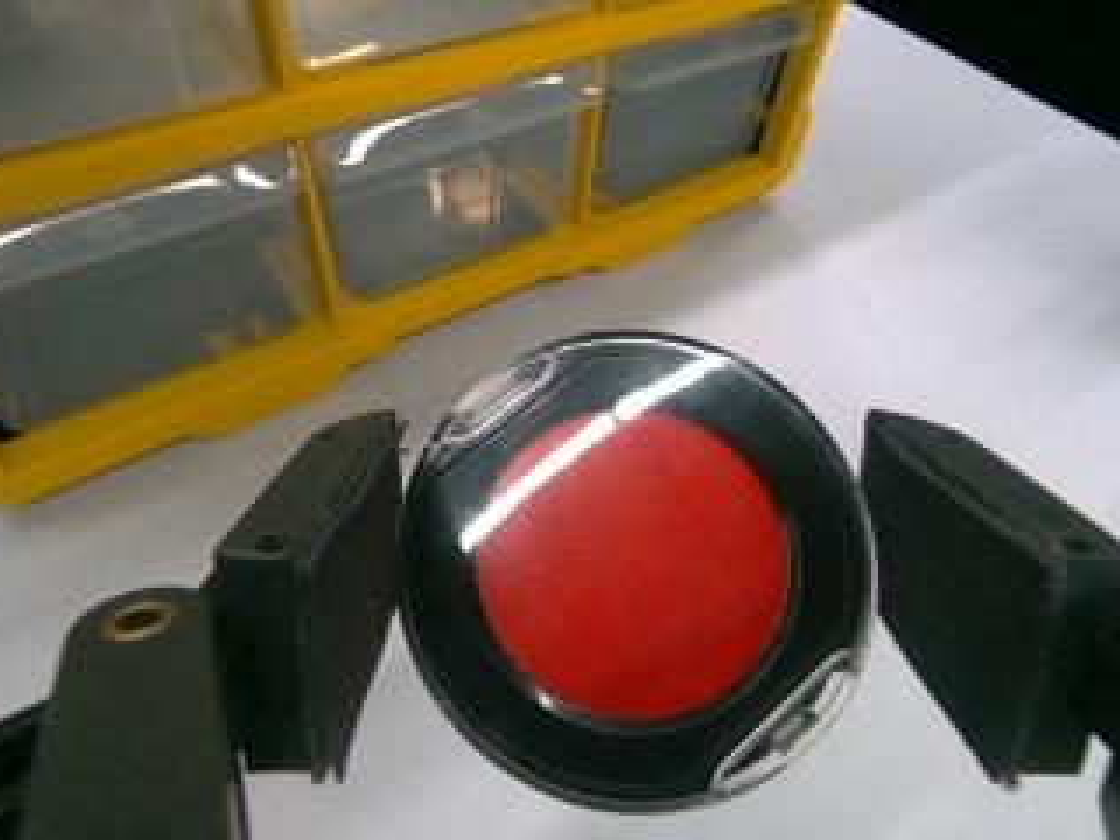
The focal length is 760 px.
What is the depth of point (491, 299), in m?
0.36
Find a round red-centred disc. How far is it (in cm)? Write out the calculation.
Location: (635, 572)
Edges: (551, 430), (713, 701)
Size in the image = sqrt((713 - 551)^2 + (701 - 430)^2) = 316 px
Actual size ≈ 3.4 cm
Distance = focal length * actual size / size in the image = 760 * 3.4 / 316 = 8.2 cm
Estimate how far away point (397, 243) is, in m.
0.30
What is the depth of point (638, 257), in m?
0.38
